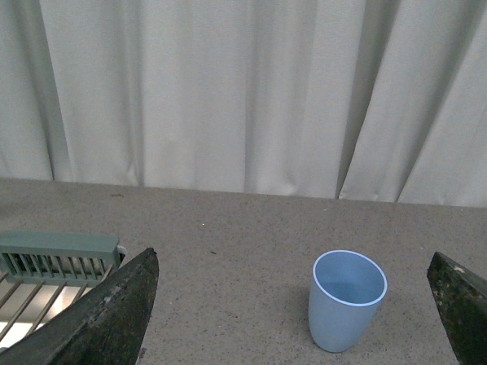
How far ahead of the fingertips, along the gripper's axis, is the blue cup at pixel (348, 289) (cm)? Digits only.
21.0

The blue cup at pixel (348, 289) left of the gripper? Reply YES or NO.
NO.

